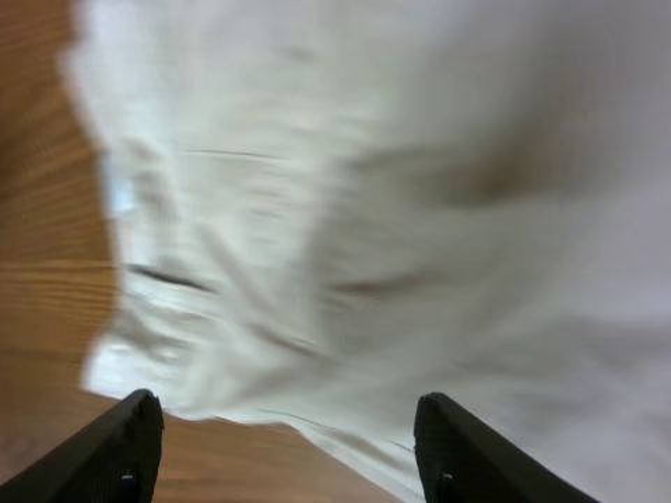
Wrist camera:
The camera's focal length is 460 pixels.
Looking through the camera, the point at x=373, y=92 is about 21.6 centimeters away.
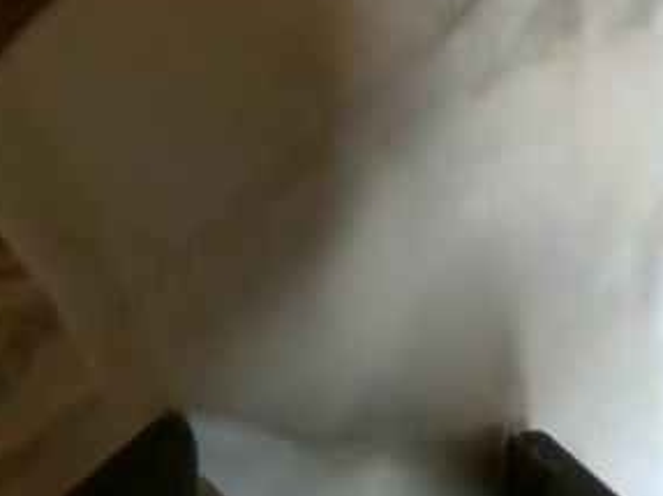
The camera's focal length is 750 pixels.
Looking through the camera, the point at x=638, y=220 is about 10.9 centimeters away.
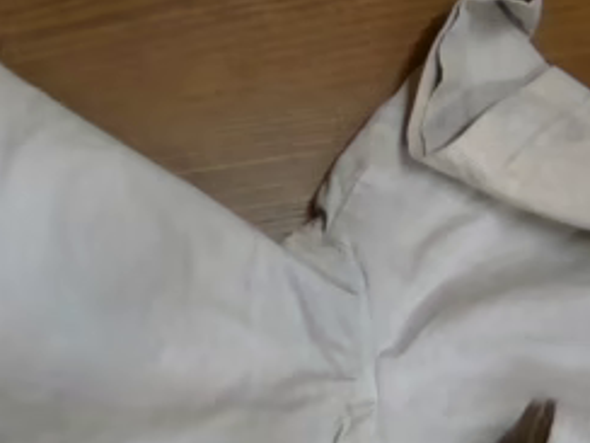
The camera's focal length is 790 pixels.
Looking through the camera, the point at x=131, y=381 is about 36.5 centimeters away.
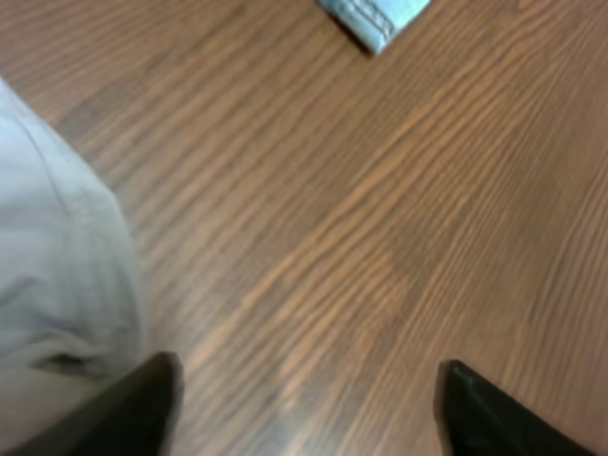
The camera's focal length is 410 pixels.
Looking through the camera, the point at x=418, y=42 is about 29.8 centimeters away.
